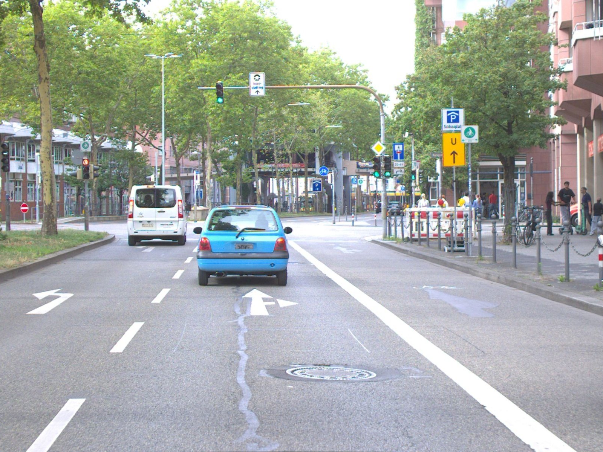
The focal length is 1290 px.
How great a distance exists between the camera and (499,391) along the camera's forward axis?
10.2 m

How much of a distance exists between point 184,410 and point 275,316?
6816 millimetres

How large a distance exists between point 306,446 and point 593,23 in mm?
34441

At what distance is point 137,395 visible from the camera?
973 centimetres

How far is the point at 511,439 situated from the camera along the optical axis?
26.7 ft

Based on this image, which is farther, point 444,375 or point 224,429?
point 444,375

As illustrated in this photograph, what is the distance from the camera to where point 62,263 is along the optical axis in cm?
2776

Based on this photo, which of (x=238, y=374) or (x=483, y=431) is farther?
(x=238, y=374)

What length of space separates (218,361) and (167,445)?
384 centimetres

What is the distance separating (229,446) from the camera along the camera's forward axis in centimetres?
784

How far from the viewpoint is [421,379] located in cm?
1072

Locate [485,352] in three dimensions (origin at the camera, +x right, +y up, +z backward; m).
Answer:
(1.81, -1.23, -12.69)

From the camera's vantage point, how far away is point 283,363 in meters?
11.7

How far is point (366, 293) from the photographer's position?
19487mm

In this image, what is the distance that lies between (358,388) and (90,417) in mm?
2364

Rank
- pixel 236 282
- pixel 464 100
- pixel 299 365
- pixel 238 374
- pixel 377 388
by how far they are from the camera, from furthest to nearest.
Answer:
pixel 464 100 → pixel 236 282 → pixel 299 365 → pixel 238 374 → pixel 377 388

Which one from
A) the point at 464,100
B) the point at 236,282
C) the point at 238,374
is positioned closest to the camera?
the point at 238,374

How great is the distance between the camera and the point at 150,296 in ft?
61.9

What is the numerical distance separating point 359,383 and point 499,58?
28.0 metres

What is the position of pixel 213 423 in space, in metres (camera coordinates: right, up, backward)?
(-0.58, -1.31, -8.61)

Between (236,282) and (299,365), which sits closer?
(299,365)

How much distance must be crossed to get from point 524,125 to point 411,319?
23736 mm

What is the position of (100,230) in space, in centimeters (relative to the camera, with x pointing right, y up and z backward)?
(-646, -16, -4144)
